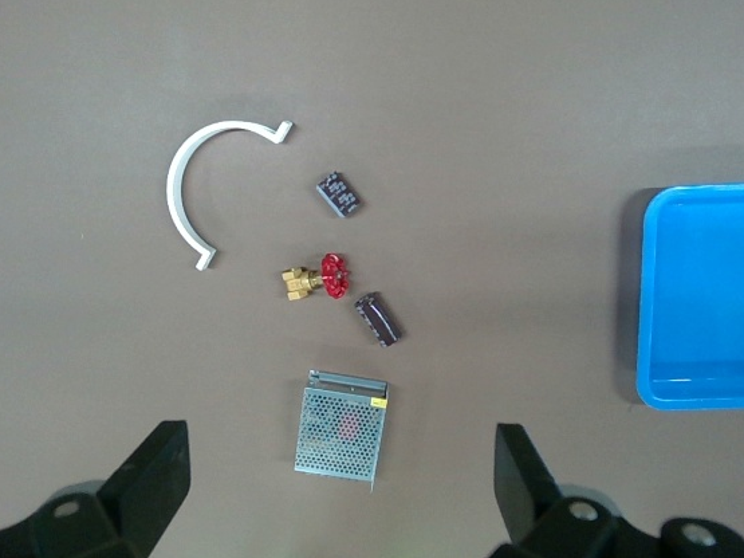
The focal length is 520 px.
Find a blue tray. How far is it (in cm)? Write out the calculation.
Location: (720, 252)
Edges: (717, 185), (717, 407)
Size in the image = 407 - 185 = 222 px
True size ≈ 26.0 cm
Depth = focal length · true size / size in the image = 520 · 26.0 / 222 = 60.9 cm
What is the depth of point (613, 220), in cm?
60.6
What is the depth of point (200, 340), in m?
0.644
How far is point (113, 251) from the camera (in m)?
0.627
